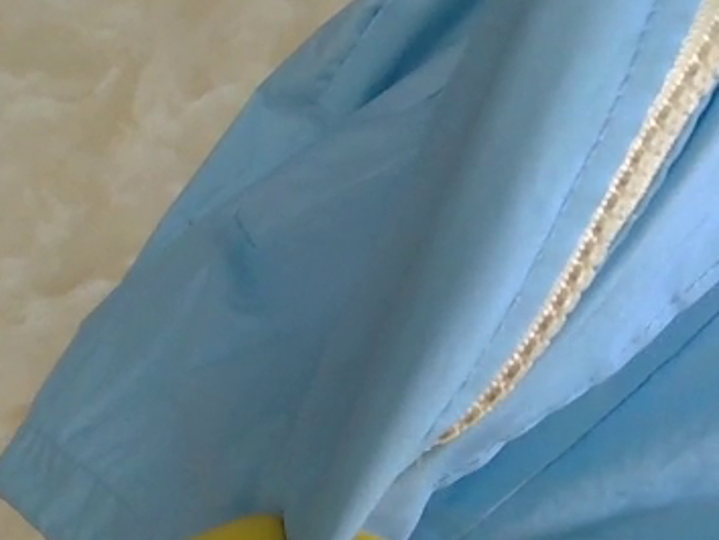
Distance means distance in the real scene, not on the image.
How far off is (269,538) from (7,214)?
25.9 centimetres

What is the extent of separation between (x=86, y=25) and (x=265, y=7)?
74 millimetres

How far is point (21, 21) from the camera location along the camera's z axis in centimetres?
32.1

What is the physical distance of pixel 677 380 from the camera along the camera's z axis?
0.28 meters

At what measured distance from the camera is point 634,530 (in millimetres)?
270

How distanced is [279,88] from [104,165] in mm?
75

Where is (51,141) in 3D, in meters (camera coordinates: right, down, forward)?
(-0.123, -0.052, 0.310)

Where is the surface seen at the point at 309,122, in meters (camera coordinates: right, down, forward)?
(-0.020, -0.058, 0.317)

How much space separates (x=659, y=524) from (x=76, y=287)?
0.22m

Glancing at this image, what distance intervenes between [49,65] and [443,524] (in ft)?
0.77

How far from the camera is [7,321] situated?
29.4 centimetres

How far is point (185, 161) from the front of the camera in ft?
1.02

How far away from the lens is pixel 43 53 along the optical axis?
0.32m

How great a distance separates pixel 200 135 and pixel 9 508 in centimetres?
15.7

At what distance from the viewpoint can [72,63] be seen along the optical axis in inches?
12.49

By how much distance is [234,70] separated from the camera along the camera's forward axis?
0.32m

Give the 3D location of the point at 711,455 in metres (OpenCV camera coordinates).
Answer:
(0.116, 0.062, 0.275)

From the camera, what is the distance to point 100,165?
0.31 metres
